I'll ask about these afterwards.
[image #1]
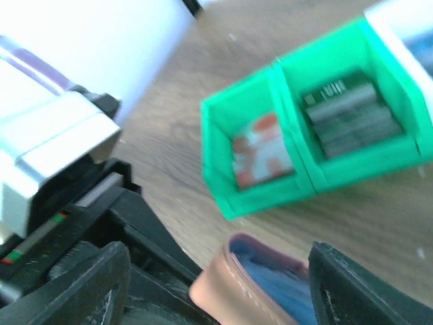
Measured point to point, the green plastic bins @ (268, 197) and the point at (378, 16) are 25 cm apart.
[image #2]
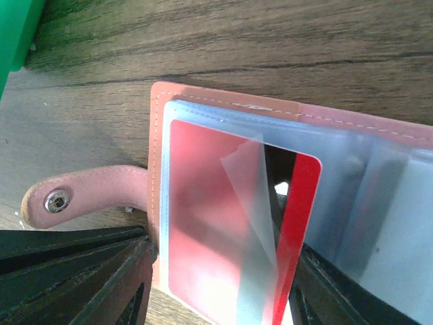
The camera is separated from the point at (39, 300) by 9 cm.
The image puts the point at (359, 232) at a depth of 7 cm.
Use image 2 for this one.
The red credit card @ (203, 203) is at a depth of 10 cm.
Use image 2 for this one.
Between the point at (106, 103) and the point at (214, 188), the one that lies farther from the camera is the point at (106, 103).
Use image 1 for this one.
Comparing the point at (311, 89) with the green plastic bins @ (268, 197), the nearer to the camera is the green plastic bins @ (268, 197).
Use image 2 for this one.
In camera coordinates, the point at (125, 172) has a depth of 12 cm.
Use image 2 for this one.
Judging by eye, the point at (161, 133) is 11 cm from the camera.
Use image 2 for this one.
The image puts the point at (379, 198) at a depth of 7 cm.
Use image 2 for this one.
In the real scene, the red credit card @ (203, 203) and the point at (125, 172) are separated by 5 cm, point to point.
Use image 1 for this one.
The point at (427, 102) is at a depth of 24 cm.
